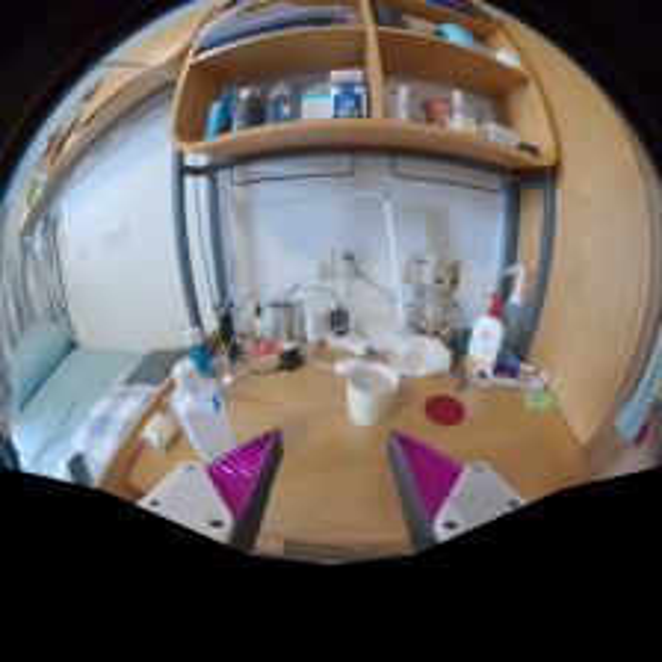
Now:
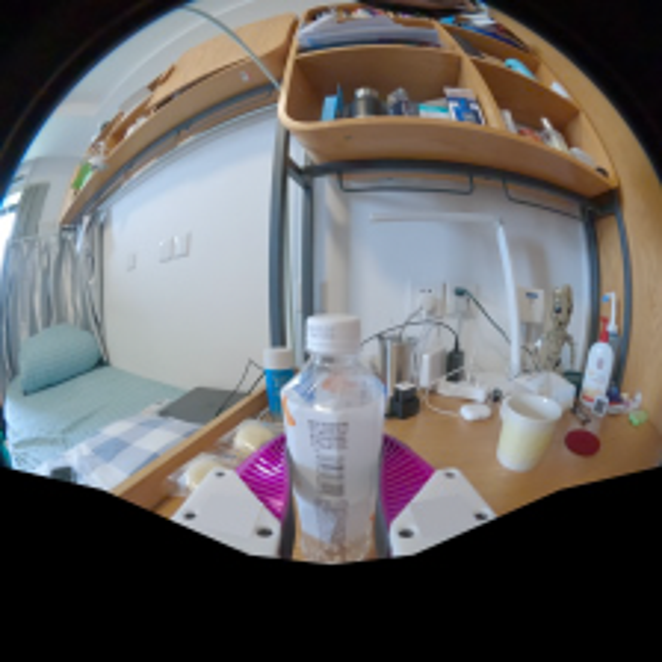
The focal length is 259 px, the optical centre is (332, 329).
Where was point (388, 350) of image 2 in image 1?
[278, 314]
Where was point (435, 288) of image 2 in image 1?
[326, 253]
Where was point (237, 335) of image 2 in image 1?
[174, 303]
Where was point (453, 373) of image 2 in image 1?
[340, 329]
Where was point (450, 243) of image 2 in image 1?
[341, 213]
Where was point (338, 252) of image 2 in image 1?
[242, 228]
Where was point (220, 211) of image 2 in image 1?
[146, 199]
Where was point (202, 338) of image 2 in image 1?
[147, 309]
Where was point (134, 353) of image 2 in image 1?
[97, 329]
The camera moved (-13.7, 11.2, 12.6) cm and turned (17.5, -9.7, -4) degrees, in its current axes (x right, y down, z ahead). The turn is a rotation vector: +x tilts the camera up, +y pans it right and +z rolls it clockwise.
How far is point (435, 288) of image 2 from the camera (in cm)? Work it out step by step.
Match in image 1: (326, 253)
Lens distortion: too large to triangulate
Depth ≈ 57.5 cm
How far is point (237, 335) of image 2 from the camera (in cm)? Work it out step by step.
Match in image 1: (174, 303)
Lens distortion: too large to triangulate
Depth ≈ 74.4 cm
